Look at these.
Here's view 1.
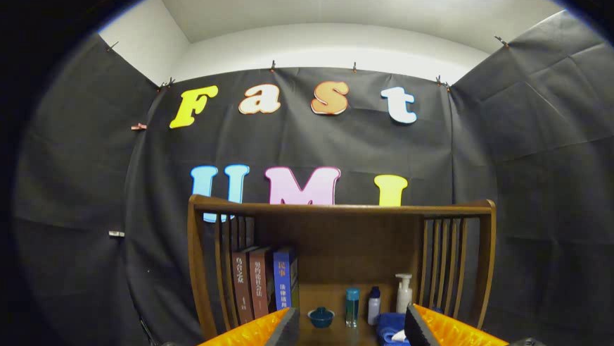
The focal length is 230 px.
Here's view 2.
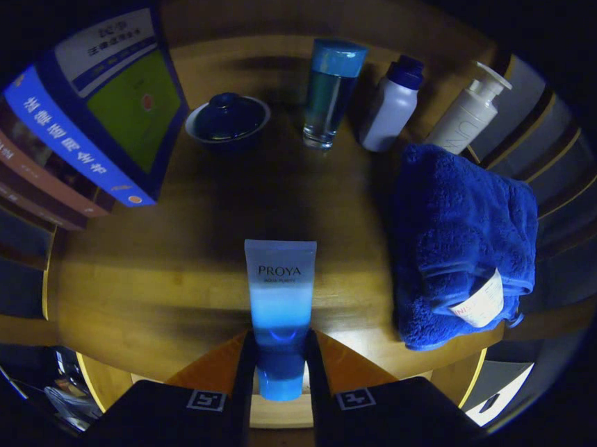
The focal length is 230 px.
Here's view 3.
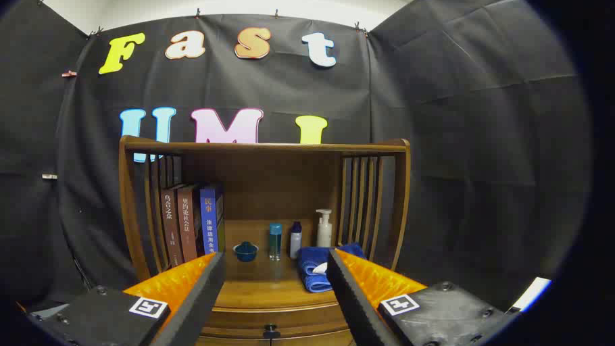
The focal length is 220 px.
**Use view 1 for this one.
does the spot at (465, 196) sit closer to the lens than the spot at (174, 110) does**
yes

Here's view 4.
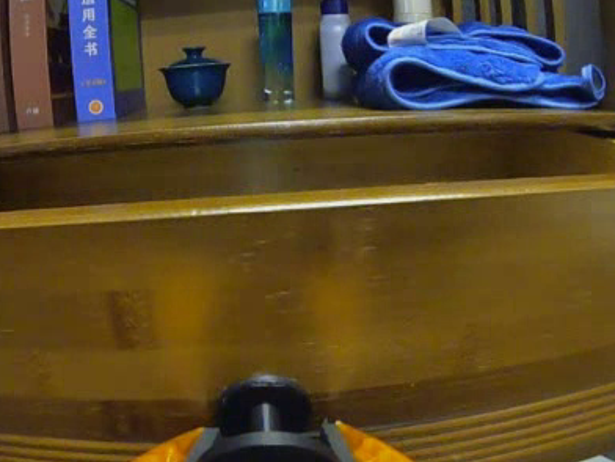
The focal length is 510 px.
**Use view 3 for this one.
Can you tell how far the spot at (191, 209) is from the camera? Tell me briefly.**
That's 528 millimeters.

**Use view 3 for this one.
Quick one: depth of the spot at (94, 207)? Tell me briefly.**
Its depth is about 820 millimeters.

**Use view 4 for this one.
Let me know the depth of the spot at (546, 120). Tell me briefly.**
Looks like 315 millimeters.

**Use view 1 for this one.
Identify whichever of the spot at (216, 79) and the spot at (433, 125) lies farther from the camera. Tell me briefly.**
The spot at (216, 79).

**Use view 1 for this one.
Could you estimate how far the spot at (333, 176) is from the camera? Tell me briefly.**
Looks like 986 millimeters.

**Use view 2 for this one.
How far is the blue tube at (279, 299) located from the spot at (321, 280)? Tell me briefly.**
Roughly 60 millimeters.

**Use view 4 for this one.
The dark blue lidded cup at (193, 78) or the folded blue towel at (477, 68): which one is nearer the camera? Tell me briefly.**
The folded blue towel is the nearer one.

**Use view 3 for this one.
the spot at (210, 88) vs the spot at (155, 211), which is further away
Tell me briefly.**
The spot at (210, 88).

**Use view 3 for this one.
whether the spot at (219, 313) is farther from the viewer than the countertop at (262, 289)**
no

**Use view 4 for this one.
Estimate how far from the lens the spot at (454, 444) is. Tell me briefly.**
Looks like 154 millimeters.

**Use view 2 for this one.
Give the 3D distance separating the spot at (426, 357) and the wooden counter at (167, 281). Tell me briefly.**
Around 243 millimeters, point to point.

